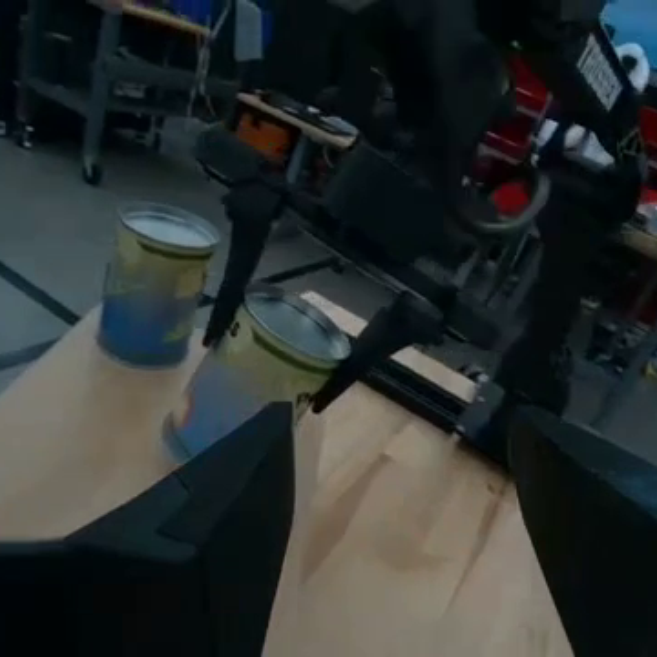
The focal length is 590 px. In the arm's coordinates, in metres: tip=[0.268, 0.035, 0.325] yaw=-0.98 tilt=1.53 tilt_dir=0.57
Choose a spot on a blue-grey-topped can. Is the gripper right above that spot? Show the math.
Blue-grey-topped can: at (166, 239)
Where the gripper would land: below the picture
Gap right in the picture ≈ -0.111 m
Gap up in the picture ≈ 0.278 m
Picture right, in the arm's axes = (cos(yaw), sin(yaw)) = (cos(-0.98), sin(-0.98)) = (0.557, -0.830)
Picture up, in the arm's axes = (-sin(yaw), cos(yaw)) = (0.830, 0.557)
Move = gap right × picture right + gap up × picture up = -0.111 × (0.557, -0.830) + 0.278 × (0.830, 0.557) = (0.169, 0.247) m
Goal = tip + move = (0.268, 0.035) + (0.169, 0.247) = (0.437, 0.282) m
Distance to move = √(0.169² + 0.247²) = 0.299 m
Lined up (within 0.02 m)? 0.299 ≥ 0.02, so no
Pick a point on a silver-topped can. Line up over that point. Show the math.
Silver-topped can: at (280, 349)
Where the gripper would land: below the picture
Gap right in the picture ≈ -0.022 m
Gap up in the picture ≈ 0.177 m
Picture right, in the arm's axes = (cos(yaw), sin(yaw)) = (cos(-0.98), sin(-0.98)) = (0.557, -0.830)
Picture up, in the arm's axes = (-sin(yaw), cos(yaw)) = (0.830, 0.557)
Move = gap right × picture right + gap up × picture up = -0.022 × (0.557, -0.830) + 0.177 × (0.830, 0.557) = (0.135, 0.117) m
Goal = tip + move = (0.268, 0.035) + (0.135, 0.117) = (0.403, 0.152) m
Distance to move = √(0.135² + 0.117²) = 0.179 m
Lined up before the move (within 0.02 m)? 0.179 ≥ 0.02, so no
